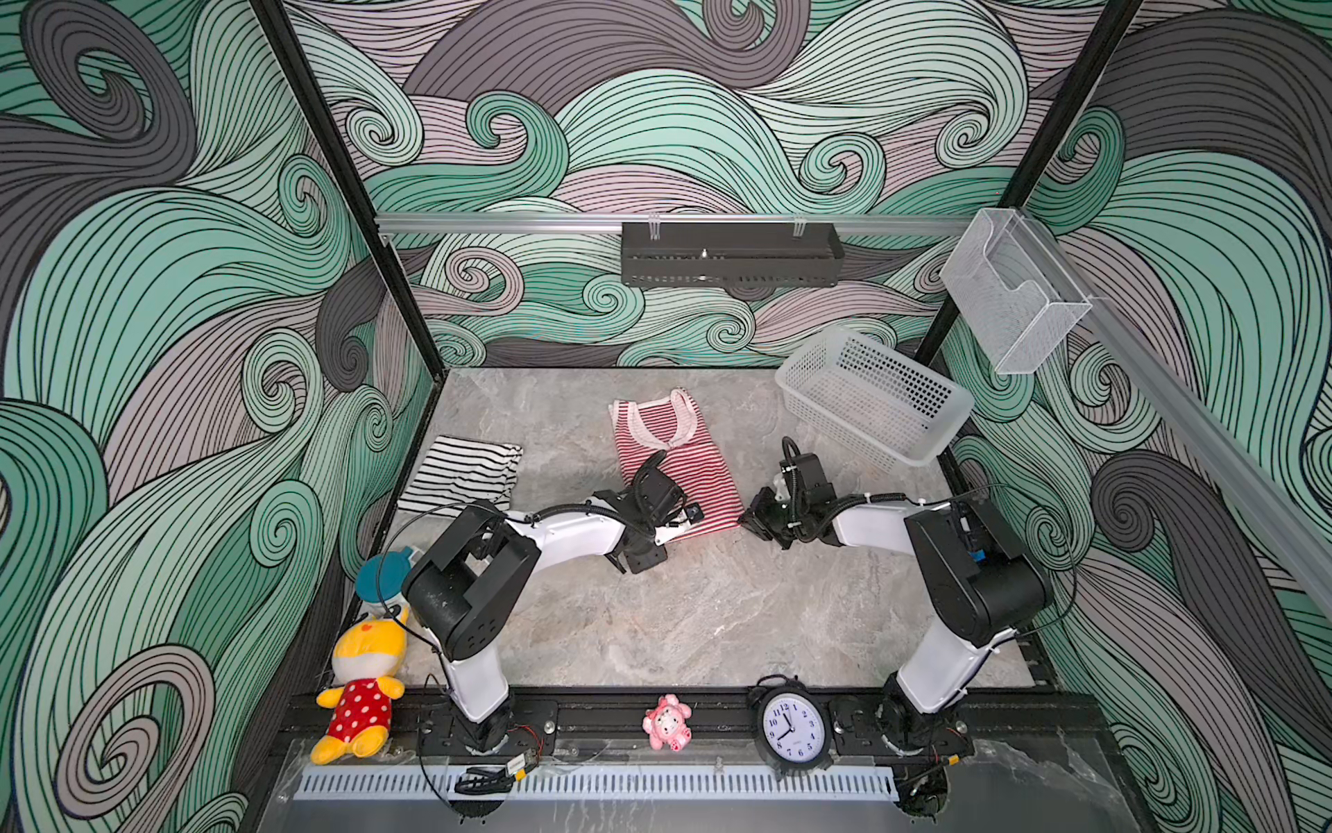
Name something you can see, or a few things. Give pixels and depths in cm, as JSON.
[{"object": "white plastic laundry basket", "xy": [885, 402], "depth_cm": 115.8}, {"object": "yellow red plush doll", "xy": [378, 636], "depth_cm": 76.3}, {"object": "black base rail", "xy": [540, 723], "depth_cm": 74.8}]
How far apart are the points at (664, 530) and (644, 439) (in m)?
0.31
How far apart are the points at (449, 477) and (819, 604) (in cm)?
74.3
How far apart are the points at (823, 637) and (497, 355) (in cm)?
94.0
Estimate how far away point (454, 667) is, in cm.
53.3
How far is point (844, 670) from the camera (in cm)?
80.4
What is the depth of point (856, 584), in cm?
89.4
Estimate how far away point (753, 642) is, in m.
0.83
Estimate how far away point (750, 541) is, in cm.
94.9
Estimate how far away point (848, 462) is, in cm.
106.3
